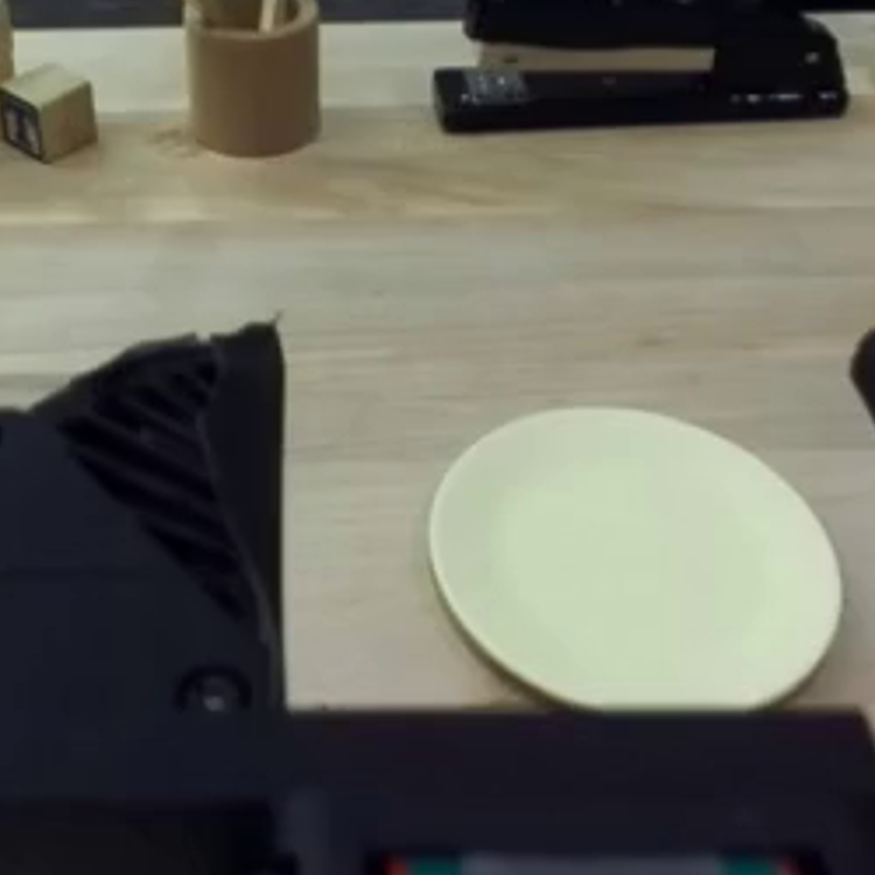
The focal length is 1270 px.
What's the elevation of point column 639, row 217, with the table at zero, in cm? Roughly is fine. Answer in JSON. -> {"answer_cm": 0}
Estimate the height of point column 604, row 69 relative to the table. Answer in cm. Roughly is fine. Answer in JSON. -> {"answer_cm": 2}
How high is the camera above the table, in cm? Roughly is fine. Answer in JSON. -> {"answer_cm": 29}
